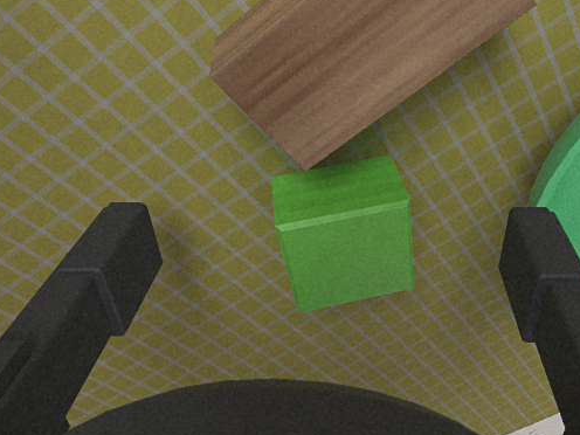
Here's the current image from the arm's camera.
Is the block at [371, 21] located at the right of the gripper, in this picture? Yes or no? Yes
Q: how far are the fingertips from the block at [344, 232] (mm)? 8 mm
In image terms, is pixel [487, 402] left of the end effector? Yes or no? No
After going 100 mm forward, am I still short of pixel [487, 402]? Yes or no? No
